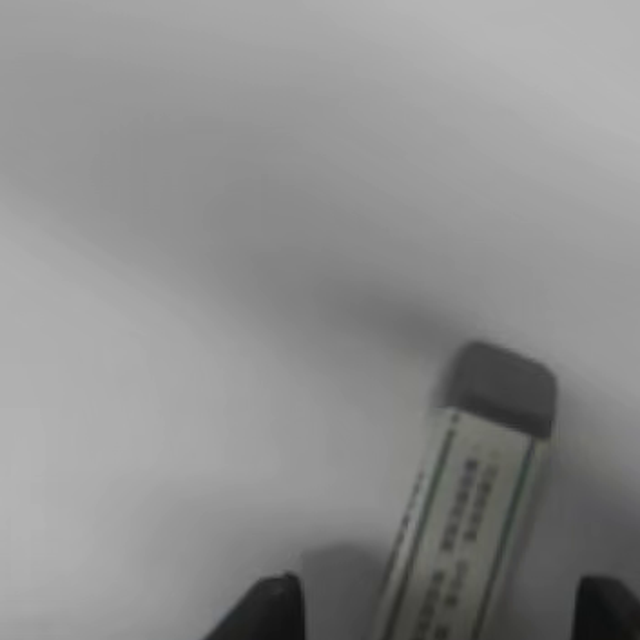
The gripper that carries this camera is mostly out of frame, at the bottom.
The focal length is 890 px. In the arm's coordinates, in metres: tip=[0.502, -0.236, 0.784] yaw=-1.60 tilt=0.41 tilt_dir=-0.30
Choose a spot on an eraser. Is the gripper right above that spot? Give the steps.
Eraser: at (452, 577)
Going straight down, the gripper lands at: (433, 633)
Gap right in the image ~ 0.003 m
Gap up in the image ~ 0.008 m
Image right, in the arm's axes = (cos(yaw), sin(yaw)) = (cos(-1.60), sin(-1.60)) = (-0.029, -1.000)
Image up, in the arm's axes = (-sin(yaw), cos(yaw)) = (1.000, -0.029)
Move = gap right * image right + gap up * image up = 0.003 * (-0.029, -1.000) + 0.008 * (1.000, -0.029) = (0.008, -0.003) m
Goal = tip + move = (0.502, -0.236) + (0.008, -0.003) = (0.510, -0.239) m
Length of the move = sqrt(0.008**2 + (-0.003)**2) = 0.009 m
Lined up (within 0.02 m)? 0.009 < 0.02, so yes
